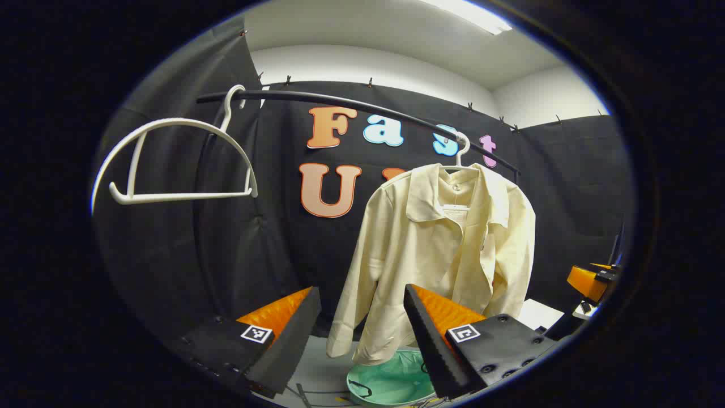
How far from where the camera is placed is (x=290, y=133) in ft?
3.05

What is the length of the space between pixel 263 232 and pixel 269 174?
37.9 centimetres

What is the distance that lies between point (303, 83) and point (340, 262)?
4.509 feet

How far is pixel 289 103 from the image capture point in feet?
3.00

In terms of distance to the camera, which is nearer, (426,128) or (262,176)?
(426,128)

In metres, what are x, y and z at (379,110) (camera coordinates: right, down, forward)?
(0.033, -0.196, 0.284)

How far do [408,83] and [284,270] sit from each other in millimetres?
1730

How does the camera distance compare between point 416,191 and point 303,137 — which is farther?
point 303,137

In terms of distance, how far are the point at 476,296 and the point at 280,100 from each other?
1391 mm

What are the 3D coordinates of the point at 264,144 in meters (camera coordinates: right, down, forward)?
(-0.563, -0.404, 0.893)

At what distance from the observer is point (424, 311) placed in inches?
3.53

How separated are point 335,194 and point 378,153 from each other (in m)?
0.35

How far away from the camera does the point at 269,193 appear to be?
93.8 cm

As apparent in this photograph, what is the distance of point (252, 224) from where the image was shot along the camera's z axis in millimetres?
854

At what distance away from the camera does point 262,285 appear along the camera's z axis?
0.83m

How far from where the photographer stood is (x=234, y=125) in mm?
635

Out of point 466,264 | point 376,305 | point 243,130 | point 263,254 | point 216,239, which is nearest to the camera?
point 466,264

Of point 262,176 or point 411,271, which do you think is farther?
point 262,176

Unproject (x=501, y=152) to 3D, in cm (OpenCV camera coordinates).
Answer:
(112.6, -48.2, 106.2)

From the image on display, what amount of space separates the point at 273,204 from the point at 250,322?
99.4 centimetres

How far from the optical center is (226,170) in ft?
2.08

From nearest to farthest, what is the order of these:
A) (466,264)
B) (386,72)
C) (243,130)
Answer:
(466,264), (243,130), (386,72)

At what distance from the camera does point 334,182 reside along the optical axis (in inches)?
37.78
